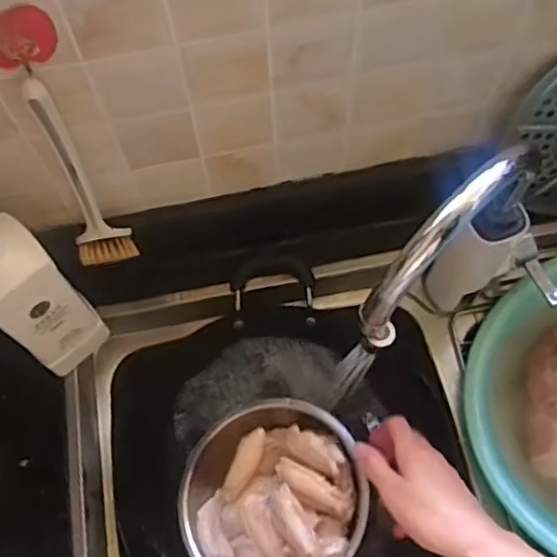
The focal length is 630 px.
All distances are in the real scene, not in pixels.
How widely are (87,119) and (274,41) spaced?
0.18m

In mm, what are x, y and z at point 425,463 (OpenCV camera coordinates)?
(122, 154, 531)

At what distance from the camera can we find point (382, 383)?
75.5 cm

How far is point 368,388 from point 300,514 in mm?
239

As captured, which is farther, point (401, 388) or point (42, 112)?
point (401, 388)

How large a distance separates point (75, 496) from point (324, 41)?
517 millimetres

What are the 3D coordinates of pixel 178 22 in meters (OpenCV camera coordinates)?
(-0.077, -0.196, 0.481)

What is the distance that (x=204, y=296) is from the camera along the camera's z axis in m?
0.76

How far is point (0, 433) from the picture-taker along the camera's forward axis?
0.71 m

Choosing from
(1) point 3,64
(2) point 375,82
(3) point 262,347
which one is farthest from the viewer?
(3) point 262,347

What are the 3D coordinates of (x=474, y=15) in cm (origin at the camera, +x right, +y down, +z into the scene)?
(16.5, -22.2, 53.7)

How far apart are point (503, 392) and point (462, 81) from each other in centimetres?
35.1

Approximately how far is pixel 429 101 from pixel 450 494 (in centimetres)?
37.0

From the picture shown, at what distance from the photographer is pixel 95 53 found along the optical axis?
493 millimetres

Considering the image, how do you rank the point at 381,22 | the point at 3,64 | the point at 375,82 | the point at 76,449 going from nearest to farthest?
the point at 3,64 < the point at 381,22 < the point at 375,82 < the point at 76,449

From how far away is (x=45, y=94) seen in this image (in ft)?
1.61

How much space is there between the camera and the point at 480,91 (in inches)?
24.79

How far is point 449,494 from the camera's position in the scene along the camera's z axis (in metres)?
0.51

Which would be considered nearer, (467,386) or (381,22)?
(381,22)

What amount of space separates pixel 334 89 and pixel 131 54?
0.629 feet

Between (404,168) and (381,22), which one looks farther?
(404,168)

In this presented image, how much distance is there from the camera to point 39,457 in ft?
2.38

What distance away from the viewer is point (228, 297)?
2.489 ft
